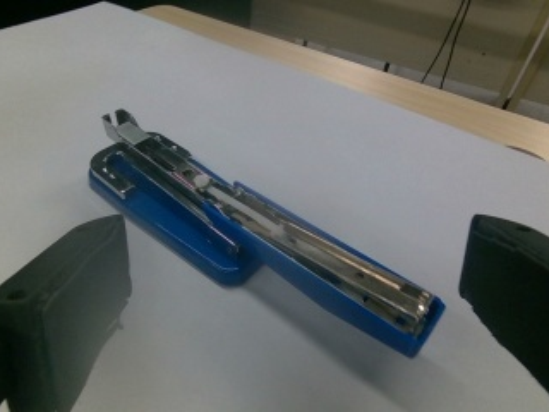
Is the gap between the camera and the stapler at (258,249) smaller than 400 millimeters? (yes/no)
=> Yes
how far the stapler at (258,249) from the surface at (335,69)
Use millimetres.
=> 317 millimeters
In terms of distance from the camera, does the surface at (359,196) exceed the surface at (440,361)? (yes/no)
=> Yes
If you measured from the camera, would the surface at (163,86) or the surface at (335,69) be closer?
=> The surface at (163,86)
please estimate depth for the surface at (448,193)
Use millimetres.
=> 242 millimeters
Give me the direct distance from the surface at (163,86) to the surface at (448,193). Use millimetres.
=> 254 millimeters
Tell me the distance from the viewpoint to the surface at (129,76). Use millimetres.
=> 350 millimeters
